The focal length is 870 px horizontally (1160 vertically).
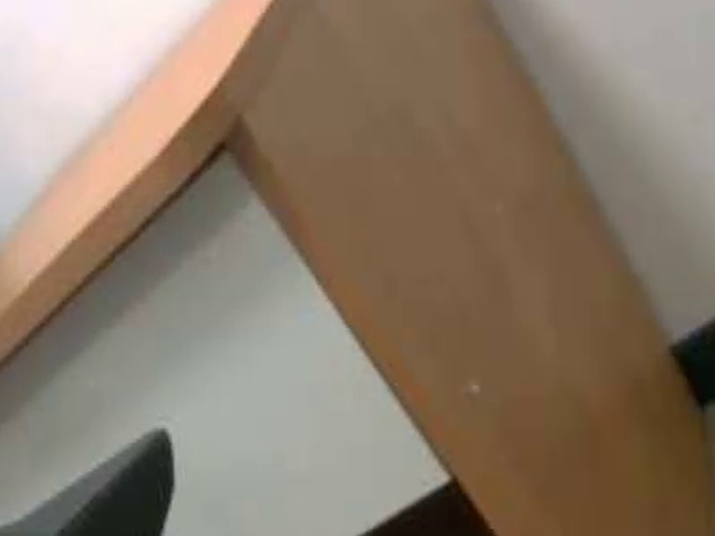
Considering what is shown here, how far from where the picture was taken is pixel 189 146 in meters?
0.329

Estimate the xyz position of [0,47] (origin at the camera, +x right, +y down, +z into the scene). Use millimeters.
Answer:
(-282, -131, 744)

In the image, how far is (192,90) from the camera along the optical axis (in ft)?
1.256

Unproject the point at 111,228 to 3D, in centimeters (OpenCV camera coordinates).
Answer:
(-9.1, -1.1, 34.4)

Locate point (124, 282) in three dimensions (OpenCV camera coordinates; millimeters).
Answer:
(-96, 5, 379)

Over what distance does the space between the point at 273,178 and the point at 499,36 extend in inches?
12.93

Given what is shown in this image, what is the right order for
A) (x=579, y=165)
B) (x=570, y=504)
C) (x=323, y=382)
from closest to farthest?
(x=323, y=382), (x=570, y=504), (x=579, y=165)

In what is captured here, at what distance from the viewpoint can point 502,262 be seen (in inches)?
19.41

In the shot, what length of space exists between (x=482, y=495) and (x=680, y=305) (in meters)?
0.383

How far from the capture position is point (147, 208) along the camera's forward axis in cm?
33.7

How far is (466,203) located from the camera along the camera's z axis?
0.482 meters

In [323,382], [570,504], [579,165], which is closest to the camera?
[323,382]

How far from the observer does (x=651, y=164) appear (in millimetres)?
664

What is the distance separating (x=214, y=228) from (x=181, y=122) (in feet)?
0.134

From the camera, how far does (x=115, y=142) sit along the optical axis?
0.541 meters

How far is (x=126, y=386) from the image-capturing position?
1.329 feet

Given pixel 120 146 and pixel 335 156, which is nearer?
pixel 335 156

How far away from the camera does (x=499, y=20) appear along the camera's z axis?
2.113ft

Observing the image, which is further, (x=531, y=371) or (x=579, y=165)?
(x=579, y=165)

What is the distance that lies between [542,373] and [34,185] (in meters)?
0.499

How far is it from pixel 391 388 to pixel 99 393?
0.444 feet

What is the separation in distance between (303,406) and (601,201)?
1.237 feet
